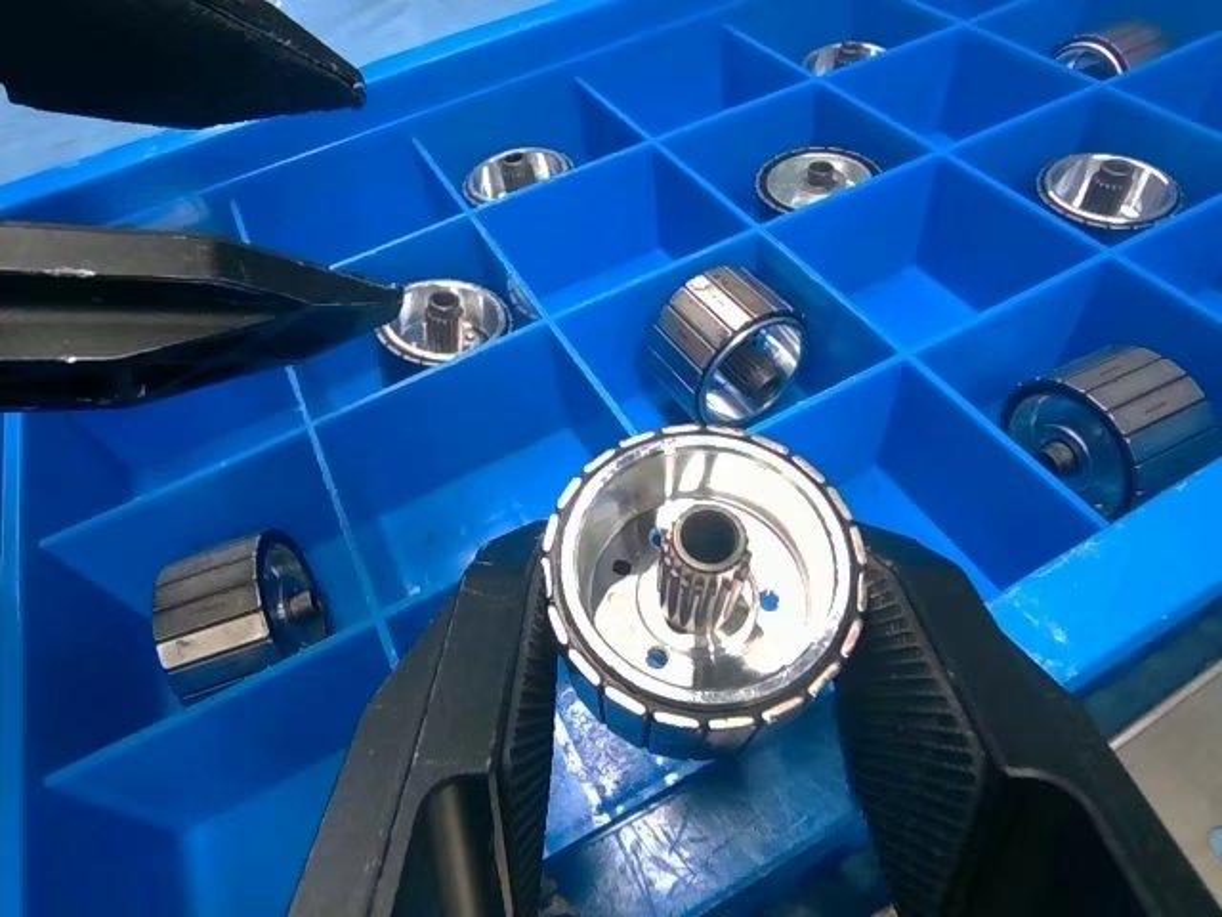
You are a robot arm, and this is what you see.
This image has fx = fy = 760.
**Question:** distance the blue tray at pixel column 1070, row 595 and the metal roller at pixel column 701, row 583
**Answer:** 5.4 cm

